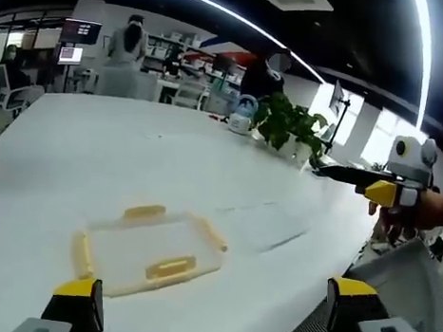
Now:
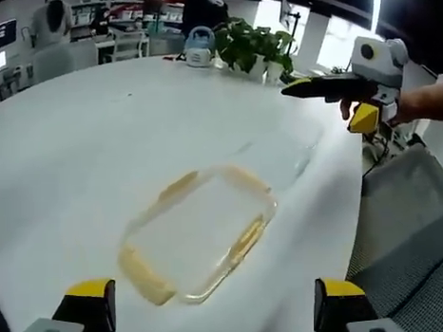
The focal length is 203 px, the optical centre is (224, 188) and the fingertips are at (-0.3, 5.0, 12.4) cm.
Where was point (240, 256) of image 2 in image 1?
[161, 282]
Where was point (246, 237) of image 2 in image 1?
[166, 267]
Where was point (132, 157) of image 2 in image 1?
[130, 182]
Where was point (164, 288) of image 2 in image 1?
[88, 269]
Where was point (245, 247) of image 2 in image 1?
[168, 277]
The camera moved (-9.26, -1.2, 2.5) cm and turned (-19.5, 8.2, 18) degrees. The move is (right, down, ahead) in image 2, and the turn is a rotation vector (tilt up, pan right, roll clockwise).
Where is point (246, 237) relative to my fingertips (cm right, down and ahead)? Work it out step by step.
Match in image 1: (166, 267)
Lens distortion: small
With the camera's turn undone = (166, 267) rotated by (19.5, -8.2, -18) degrees = (156, 214)
Parallax in x = 156 - 246 = -90 px
Pixels from centre = 156 - 224 = -68 px
Depth = (focal length * move right - pixels from centre * move ahead) / parallax = (203 * (-9.26) - (-68) * 2.5) / (-90) = (-1879.78 - (-170)) / (-90) = -1709.78 / (-90) = 19.0 cm
Right of the camera ≈ 2.2 cm
Down from the camera ≈ 4.7 cm
Offset = (right, down, depth) - fingertips = (2.2, 4.7, 19.0) - (-0.3, 5.0, 12.4) = (2.5, -0.3, 6.6) cm
Is that point where the fingertips would close? no
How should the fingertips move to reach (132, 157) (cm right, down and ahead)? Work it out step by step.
Match in image 1: (130, 182)
Lens distortion: small
With the camera's turn undone = (130, 182) rotated by (19.5, -8.2, -18) degrees = (78, 146)
Parallax in x = 78 - 132 = -54 px
Pixels from centre = 78 - 224 = -146 px
Depth = (focal length * move right - pixels from centre * move ahead) / parallax = (203 * (-9.26) - (-146) * 2.5) / (-54) = (-1879.78 - (-365)) / (-54) = -1514.78 / (-54) = 28.1 cm
Right of the camera ≈ -13.8 cm
Down from the camera ≈ -4.6 cm
Offset = (right, down, depth) - fingertips = (-13.8, -4.6, 28.1) - (-0.3, 5.0, 12.4) = (-13.5, -9.6, 15.7) cm
Is that point where the fingertips would close? no
